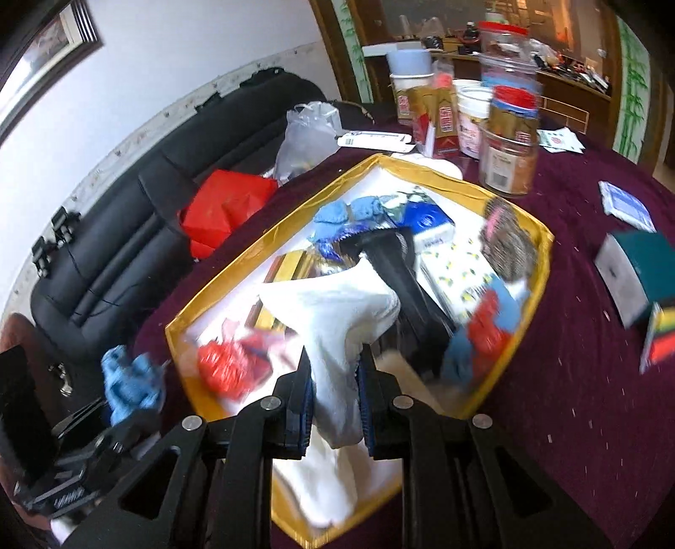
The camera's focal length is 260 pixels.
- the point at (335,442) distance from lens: 0.091 metres
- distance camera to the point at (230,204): 0.718 metres
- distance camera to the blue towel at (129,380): 0.114 metres
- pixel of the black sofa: (127,237)
